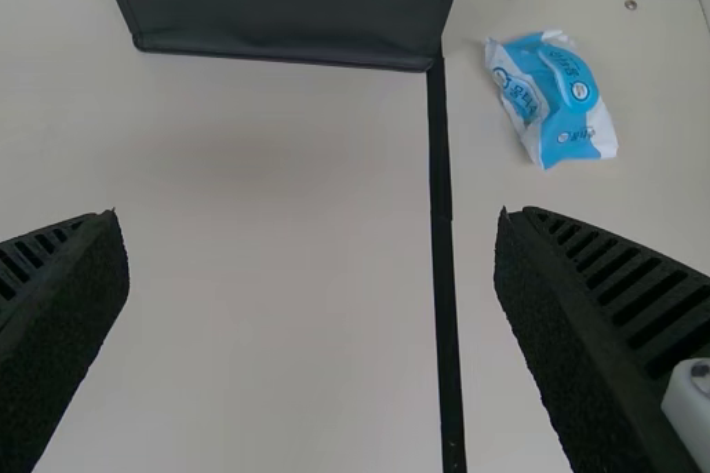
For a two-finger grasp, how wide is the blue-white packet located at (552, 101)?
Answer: 81 millimeters
